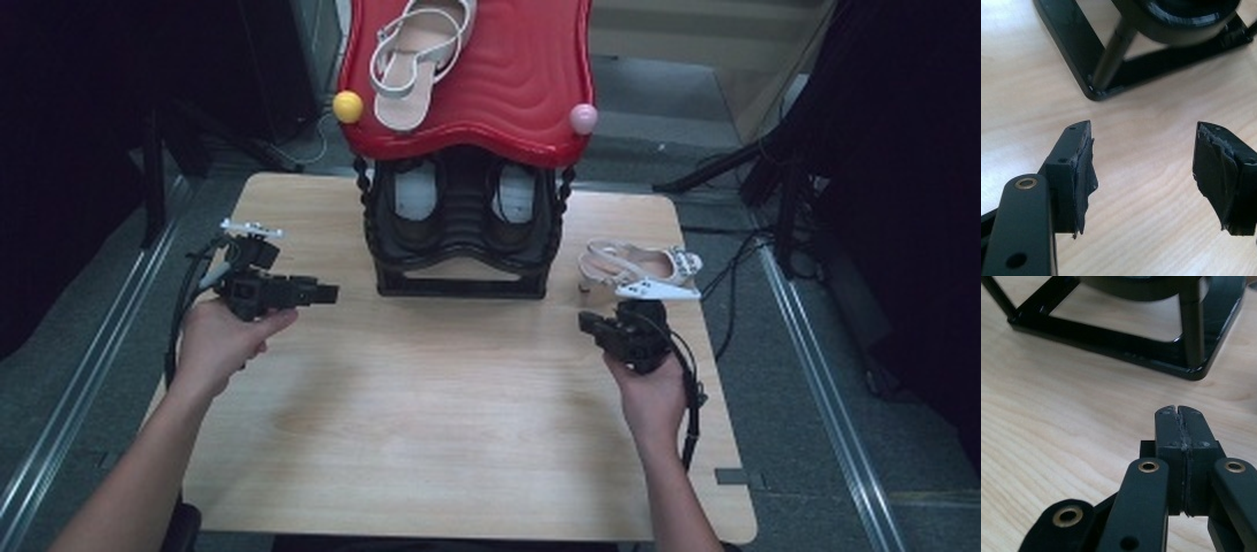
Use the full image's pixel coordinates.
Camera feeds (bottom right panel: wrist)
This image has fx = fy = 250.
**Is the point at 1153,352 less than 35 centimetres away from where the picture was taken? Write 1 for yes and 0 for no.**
1

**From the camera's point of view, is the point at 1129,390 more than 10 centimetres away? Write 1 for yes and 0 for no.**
1

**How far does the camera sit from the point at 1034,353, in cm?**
It's about 31 centimetres away.

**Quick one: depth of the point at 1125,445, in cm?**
21 centimetres from the camera.

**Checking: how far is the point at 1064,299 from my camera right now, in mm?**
Maybe 354 millimetres.

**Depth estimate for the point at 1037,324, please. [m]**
That's 0.32 metres.

